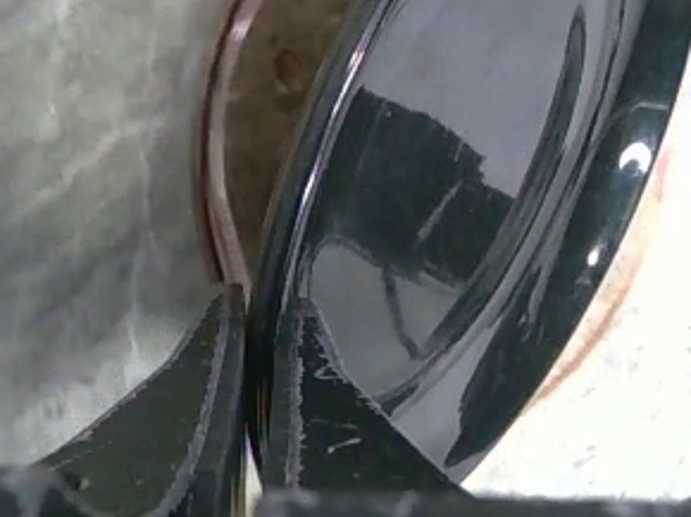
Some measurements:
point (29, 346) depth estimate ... 168 millimeters
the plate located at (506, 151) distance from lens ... 207 millimeters
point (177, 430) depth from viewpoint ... 89 millimeters
